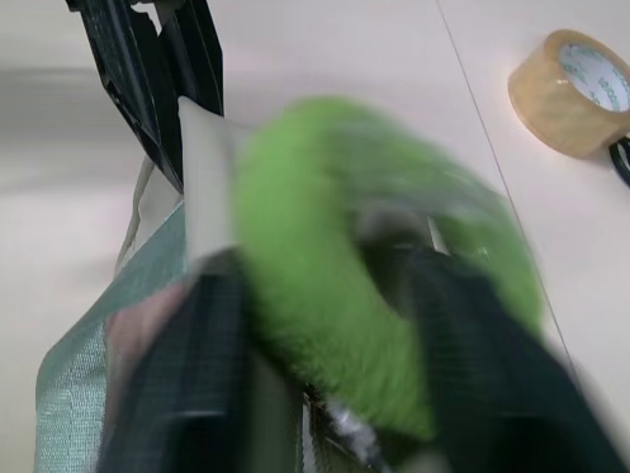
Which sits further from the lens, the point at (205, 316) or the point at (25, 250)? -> The point at (25, 250)
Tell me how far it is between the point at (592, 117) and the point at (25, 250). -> 41.1 cm
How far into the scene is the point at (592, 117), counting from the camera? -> 40.6 cm
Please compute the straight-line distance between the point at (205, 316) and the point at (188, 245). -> 2.8 cm
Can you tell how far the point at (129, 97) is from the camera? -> 13.0 cm
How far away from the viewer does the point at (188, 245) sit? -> 9.7 cm
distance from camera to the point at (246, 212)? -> 9.2 cm
